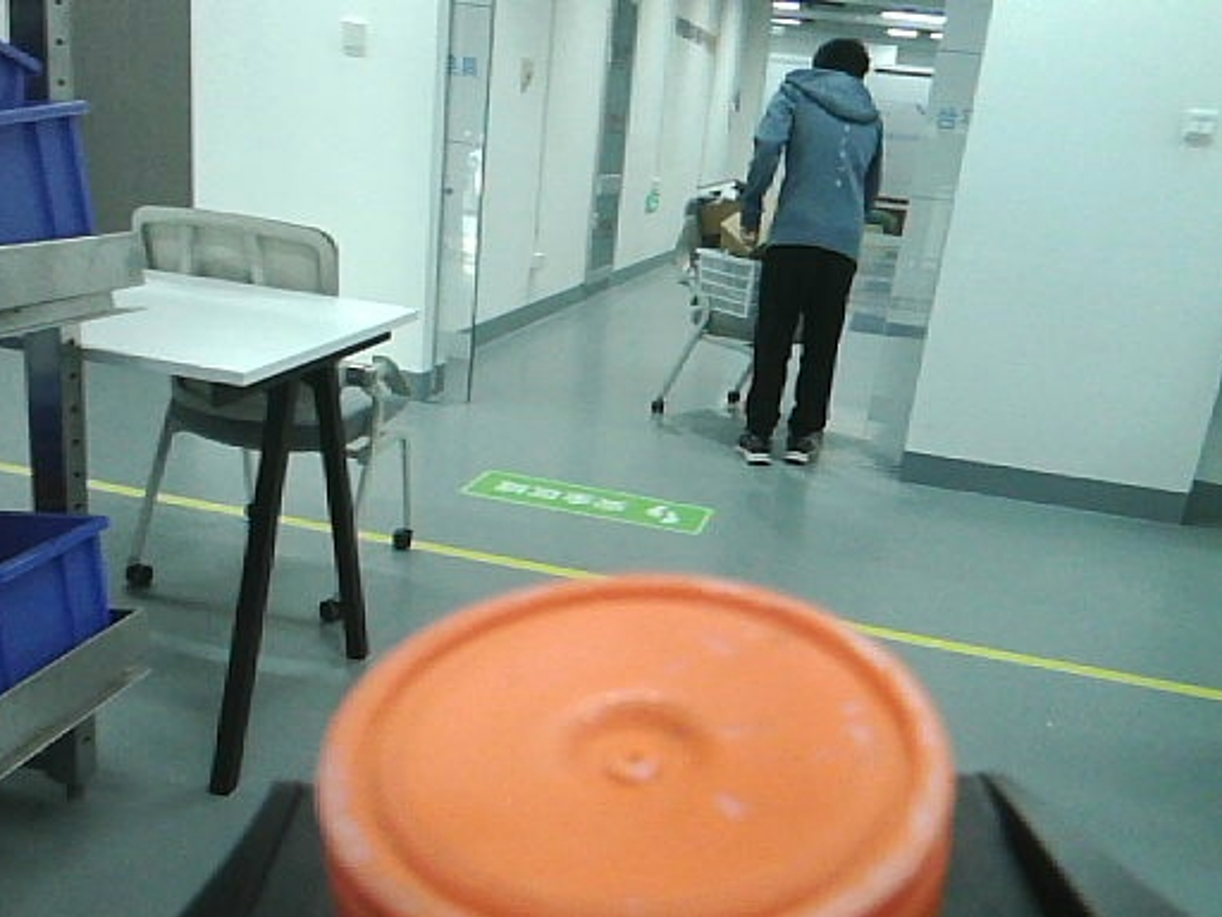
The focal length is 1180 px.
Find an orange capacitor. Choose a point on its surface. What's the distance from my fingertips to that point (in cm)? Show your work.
Where the fingertips would meet: at (625, 826), depth ≈ 12.0 cm
Orange capacitor: at (638, 837), depth ≈ 7.5 cm
Forward = object depth − fingertip depth = 7.5 − 12.0 = -4.5 cm
Right of the fingertips ≈ 0.1 cm
Down from the fingertips ≈ -1.1 cm
Distance = √(forward² + right² + down²) = √((-4.5)² + 0.1² + (-1.1)²) = 4.6 cm
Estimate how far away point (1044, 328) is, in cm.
401.0
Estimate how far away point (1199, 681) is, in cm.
283.7
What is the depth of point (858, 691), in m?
0.086
